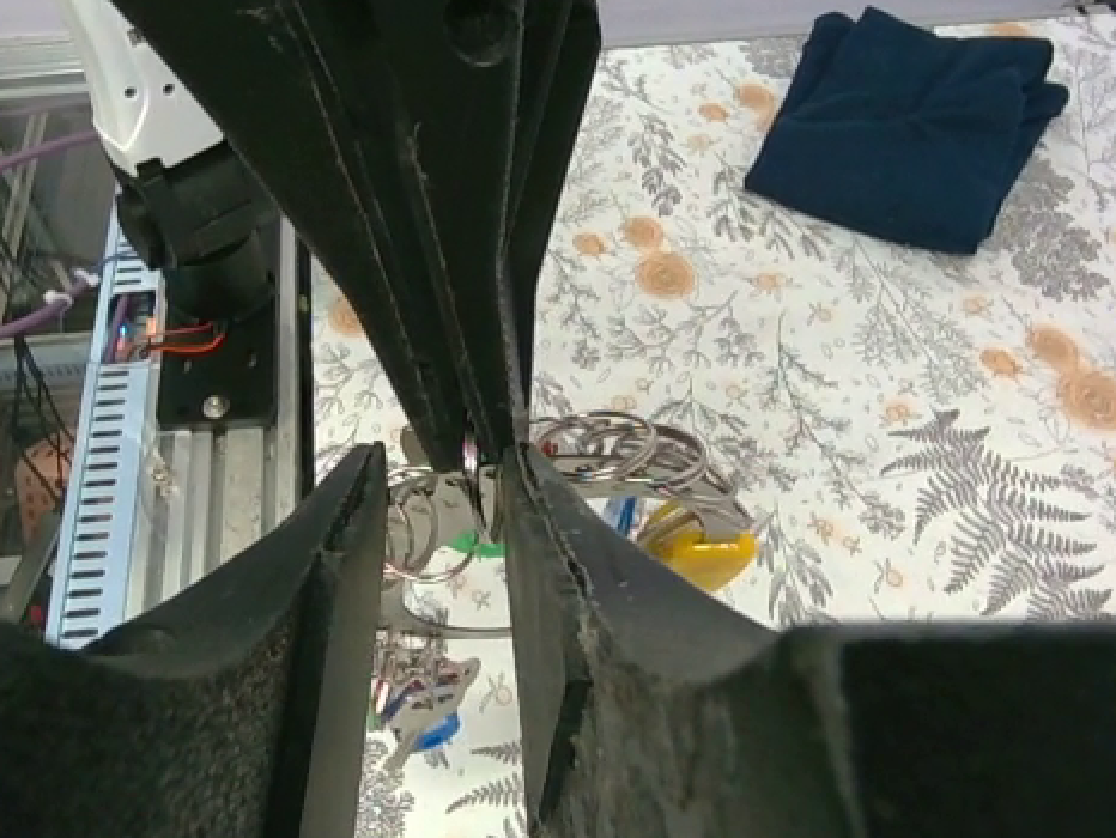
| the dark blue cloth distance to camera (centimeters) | 64.5 |
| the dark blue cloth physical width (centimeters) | 17.2 |
